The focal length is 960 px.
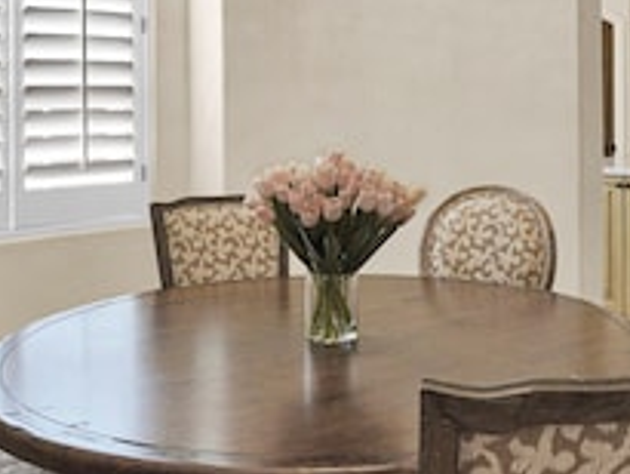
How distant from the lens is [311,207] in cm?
192

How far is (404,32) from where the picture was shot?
13.1 feet

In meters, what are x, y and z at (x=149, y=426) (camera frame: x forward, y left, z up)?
(1.59, 0.26, -0.29)

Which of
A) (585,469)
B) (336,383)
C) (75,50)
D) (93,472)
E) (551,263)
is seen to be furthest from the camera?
(75,50)

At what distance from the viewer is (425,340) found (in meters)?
2.10

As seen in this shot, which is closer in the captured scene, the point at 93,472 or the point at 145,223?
the point at 93,472

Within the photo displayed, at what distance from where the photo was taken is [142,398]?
5.67 ft

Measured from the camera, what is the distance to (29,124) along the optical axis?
353cm

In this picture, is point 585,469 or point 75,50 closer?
point 585,469

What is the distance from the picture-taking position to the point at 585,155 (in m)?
3.75

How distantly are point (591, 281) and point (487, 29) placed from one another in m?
1.11

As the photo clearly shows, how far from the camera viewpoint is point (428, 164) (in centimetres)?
404

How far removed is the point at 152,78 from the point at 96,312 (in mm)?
1691

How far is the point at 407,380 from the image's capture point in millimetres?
1803

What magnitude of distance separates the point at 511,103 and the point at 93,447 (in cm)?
275

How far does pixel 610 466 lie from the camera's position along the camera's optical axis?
3.75ft

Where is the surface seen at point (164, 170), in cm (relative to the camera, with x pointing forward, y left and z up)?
(397, 61, 28)

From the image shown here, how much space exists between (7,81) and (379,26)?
152cm

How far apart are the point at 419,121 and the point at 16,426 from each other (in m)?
2.72

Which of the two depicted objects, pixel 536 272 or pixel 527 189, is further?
pixel 527 189

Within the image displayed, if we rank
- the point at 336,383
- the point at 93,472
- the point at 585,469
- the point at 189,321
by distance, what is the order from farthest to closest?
the point at 189,321 > the point at 336,383 > the point at 93,472 > the point at 585,469

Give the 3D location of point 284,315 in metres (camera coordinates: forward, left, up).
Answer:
(2.36, 0.07, -0.18)

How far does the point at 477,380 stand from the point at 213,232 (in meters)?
1.50
